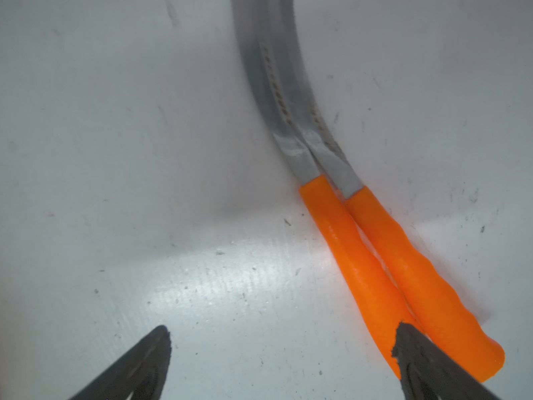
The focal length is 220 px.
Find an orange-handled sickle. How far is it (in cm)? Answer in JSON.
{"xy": [450, 325], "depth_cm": 12.0}
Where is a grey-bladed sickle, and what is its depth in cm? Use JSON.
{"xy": [259, 68], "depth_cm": 10.1}
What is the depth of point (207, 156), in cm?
11.1
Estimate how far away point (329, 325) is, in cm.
14.2
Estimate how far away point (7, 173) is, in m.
0.105
